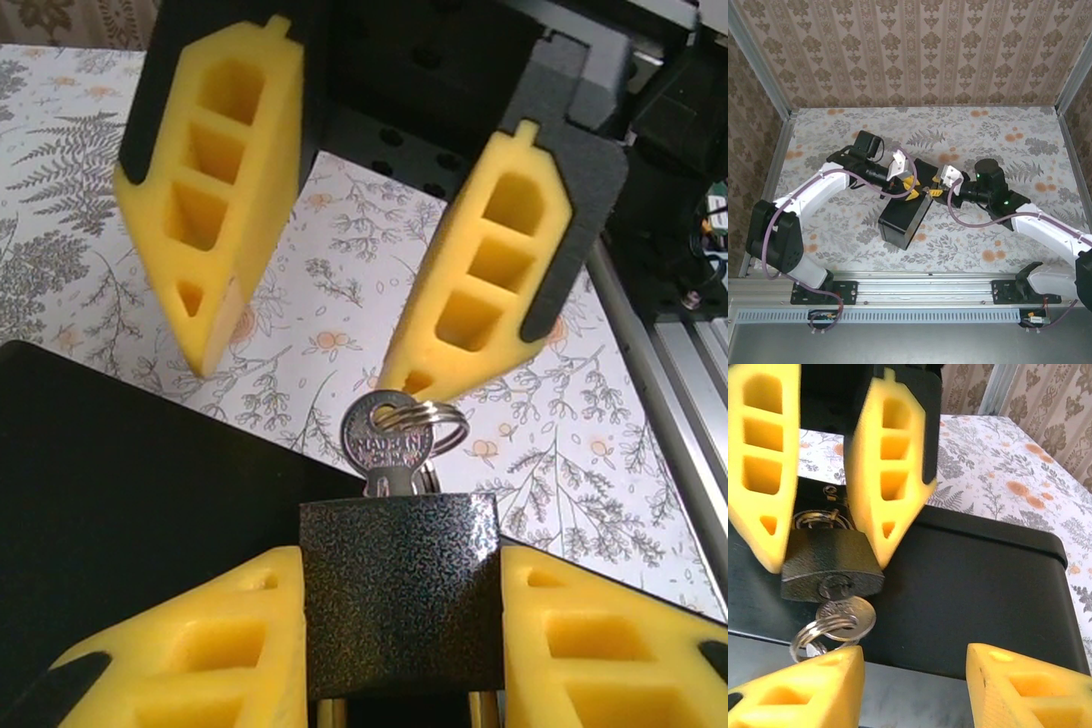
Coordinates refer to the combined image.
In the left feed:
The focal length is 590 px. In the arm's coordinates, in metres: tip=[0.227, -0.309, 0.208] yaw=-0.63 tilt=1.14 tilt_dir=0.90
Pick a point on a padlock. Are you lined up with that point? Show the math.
Padlock: pixel (398, 591)
Spot straight below the gripper: (402, 581)
Error right in the picture ≈ -0.001 m
Error up in the picture ≈ -0.005 m
Picture right, in the arm's axes = (cos(yaw), sin(yaw)) = (cos(-0.63), sin(-0.63)) = (0.808, -0.589)
Picture up, in the arm's axes = (-sin(yaw), cos(yaw)) = (0.589, 0.808)
Move = error right × picture right + error up × picture up = -0.001 × (0.808, -0.589) + (-0.005) × (0.589, 0.808) = (-0.004, -0.003) m
Goal = tip + move = (0.227, -0.309) + (-0.004, -0.003) = (0.223, -0.312) m
Distance to move = √((-0.004)² + (-0.003)²) = 0.005 m
Lined up (within 0.02 m)? 0.005 < 0.02, so yes
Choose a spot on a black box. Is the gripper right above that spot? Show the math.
Black box: pixel (84, 500)
Spot straight below the gripper: (402, 581)
Error right in the picture ≈ -0.060 m
Error up in the picture ≈ 0.017 m
Picture right, in the arm's axes = (cos(yaw), sin(yaw)) = (cos(-0.63), sin(-0.63)) = (0.808, -0.589)
Picture up, in the arm's axes = (-sin(yaw), cos(yaw)) = (0.589, 0.808)
Move = error right × picture right + error up × picture up = -0.060 × (0.808, -0.589) + 0.017 × (0.589, 0.808) = (-0.038, 0.049) m
Goal = tip + move = (0.227, -0.309) + (-0.038, 0.049) = (0.189, -0.260) m
Distance to move = √((-0.038)² + 0.049²) = 0.062 m
Lined up (within 0.02 m)? 0.062 ≥ 0.02, so no
